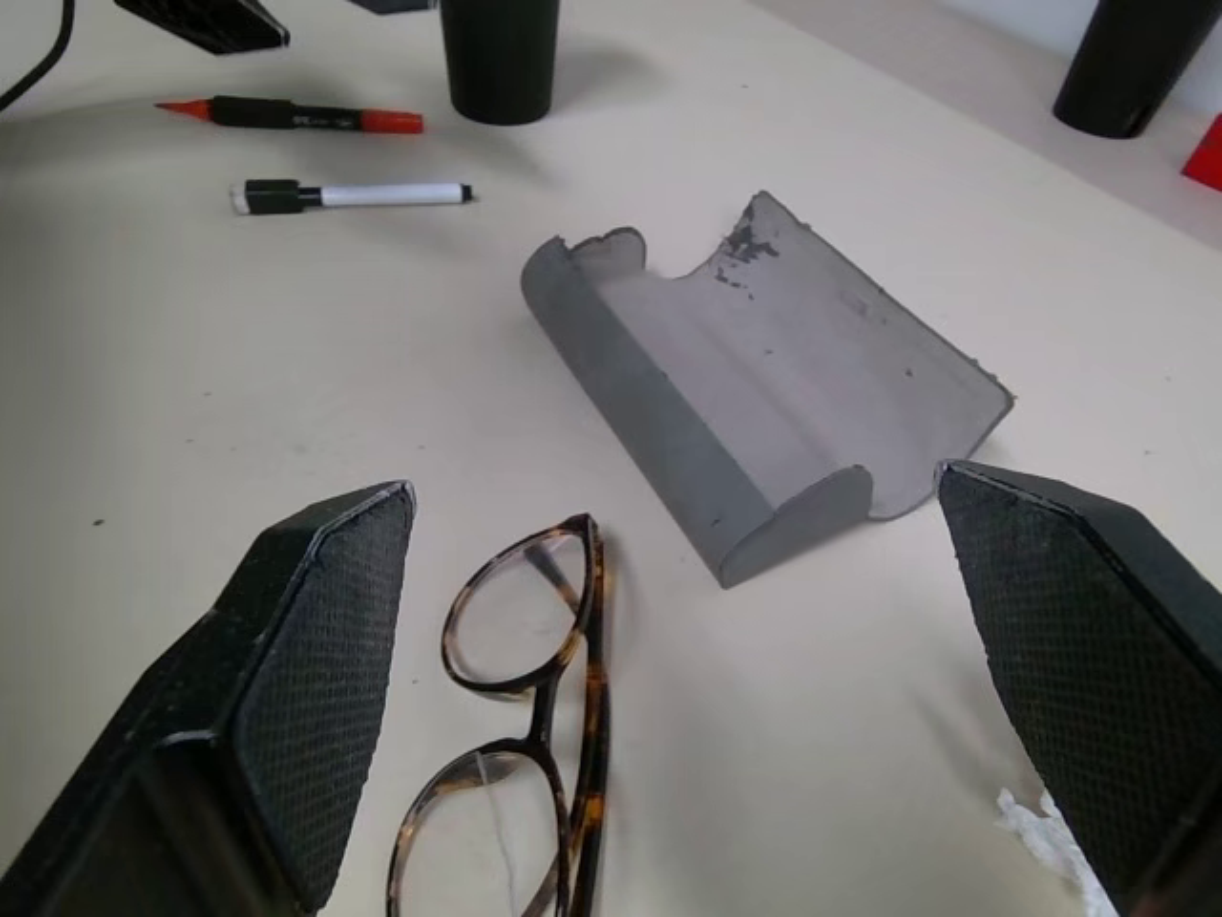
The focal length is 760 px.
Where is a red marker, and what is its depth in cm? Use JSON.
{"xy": [296, 117], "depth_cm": 40.8}
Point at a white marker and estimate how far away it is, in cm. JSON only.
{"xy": [352, 197], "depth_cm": 36.0}
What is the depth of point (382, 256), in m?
0.336
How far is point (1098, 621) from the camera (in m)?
0.069
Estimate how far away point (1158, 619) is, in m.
0.063
